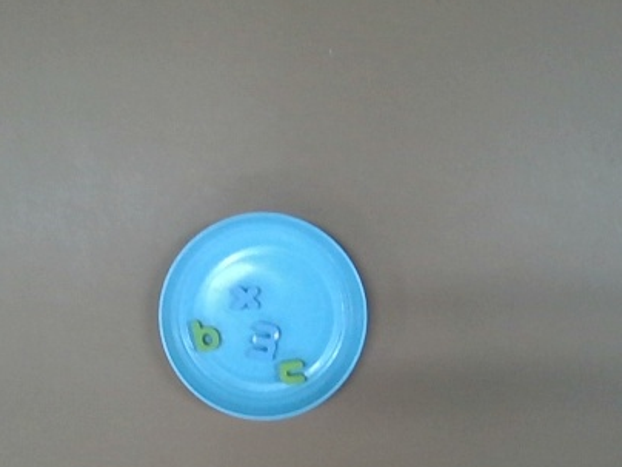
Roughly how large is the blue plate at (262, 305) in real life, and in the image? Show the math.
True size ≈ 19.9 cm
Edges: (159, 315), (365, 315)
Size in the image = 365 − 159 = 206 px
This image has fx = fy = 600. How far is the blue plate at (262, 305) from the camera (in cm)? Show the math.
Depth = focal length × true size / size in the image = 600 × 19.9 / 206 = 58.0 cm
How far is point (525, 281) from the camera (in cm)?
59.2
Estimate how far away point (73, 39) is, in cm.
56.8
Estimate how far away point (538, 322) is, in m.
0.597
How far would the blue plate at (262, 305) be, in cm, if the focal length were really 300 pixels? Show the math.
Depth = focal length × true size / size in the image = 300 × 19.9 / 206 = 29.0 cm
